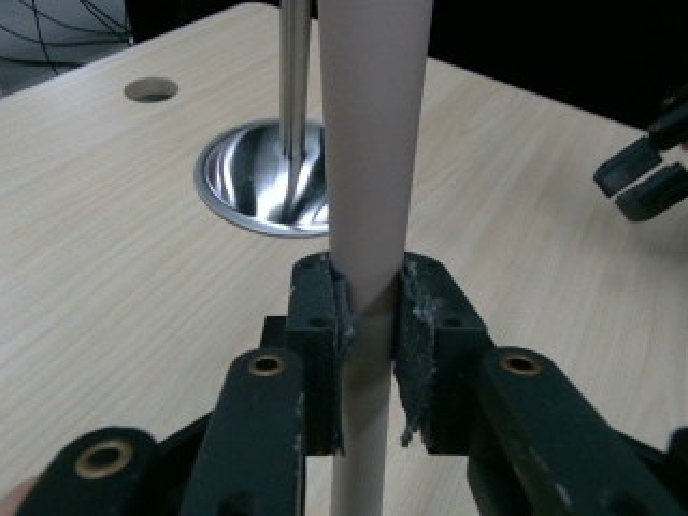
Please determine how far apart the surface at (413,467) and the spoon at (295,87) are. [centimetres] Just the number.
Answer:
24.6
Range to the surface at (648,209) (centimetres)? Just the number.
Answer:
29.9
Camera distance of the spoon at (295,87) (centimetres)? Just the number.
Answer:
31.8
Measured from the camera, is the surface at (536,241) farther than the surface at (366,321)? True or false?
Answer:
true
